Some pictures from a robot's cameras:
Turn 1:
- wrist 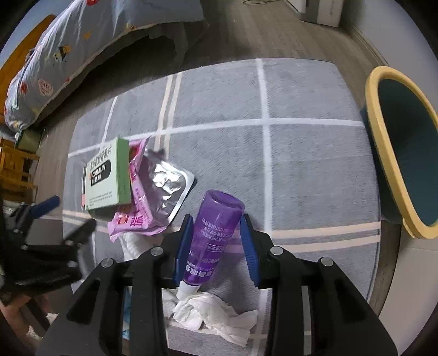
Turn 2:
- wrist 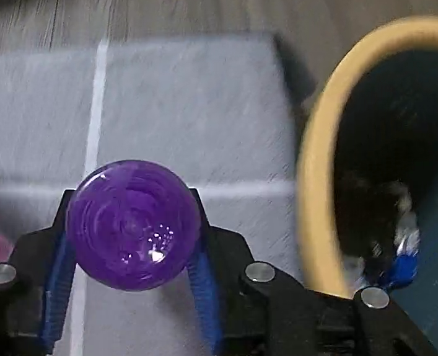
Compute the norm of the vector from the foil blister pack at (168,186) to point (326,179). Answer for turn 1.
0.165 m
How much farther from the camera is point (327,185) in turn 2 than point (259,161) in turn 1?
0.037 m
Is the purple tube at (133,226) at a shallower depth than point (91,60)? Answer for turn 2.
yep
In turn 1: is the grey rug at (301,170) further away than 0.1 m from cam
yep
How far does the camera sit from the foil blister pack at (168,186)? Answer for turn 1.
0.175 m
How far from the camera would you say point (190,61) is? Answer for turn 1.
0.521 m
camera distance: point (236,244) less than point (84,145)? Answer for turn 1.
yep
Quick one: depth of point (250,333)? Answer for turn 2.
0.074 m
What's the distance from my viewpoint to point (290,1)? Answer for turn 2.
0.558 m
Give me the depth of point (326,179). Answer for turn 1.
0.143 m
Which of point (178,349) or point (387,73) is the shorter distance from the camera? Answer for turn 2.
point (178,349)
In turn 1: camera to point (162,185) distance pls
0.175 m
